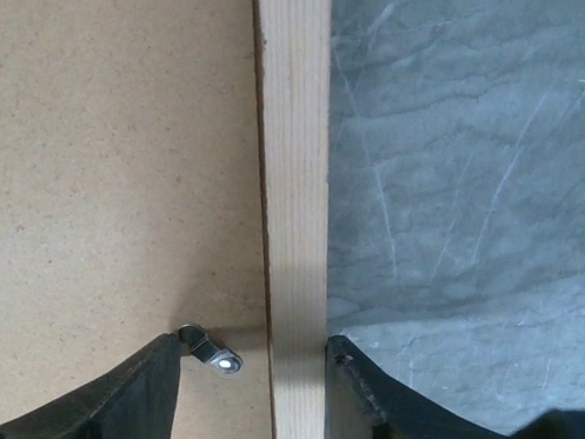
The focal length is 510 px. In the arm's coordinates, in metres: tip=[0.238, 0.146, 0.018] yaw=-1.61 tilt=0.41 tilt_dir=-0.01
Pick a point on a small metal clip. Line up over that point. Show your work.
Small metal clip: pixel (208, 352)
Spot straight below the gripper: (253, 331)
Gap right in the picture ≈ -0.014 m
Gap up in the picture ≈ -0.005 m
Picture right, in the arm's axes = (cos(yaw), sin(yaw)) = (cos(-1.61), sin(-1.61)) = (-0.039, -0.999)
Picture up, in the arm's axes = (-sin(yaw), cos(yaw)) = (0.999, -0.039)
Move = gap right · picture right + gap up · picture up = -0.014 · (-0.039, -0.999) + (-0.005) · (0.999, -0.039) = (-0.004, 0.014) m
Goal = tip + move = (0.238, 0.146) + (-0.004, 0.014) = (0.234, 0.160) m
Distance to move = √((-0.004)² + 0.014²) = 0.015 m
Lined up to begin with (within 0.02 m)? 0.015 < 0.02, so yes
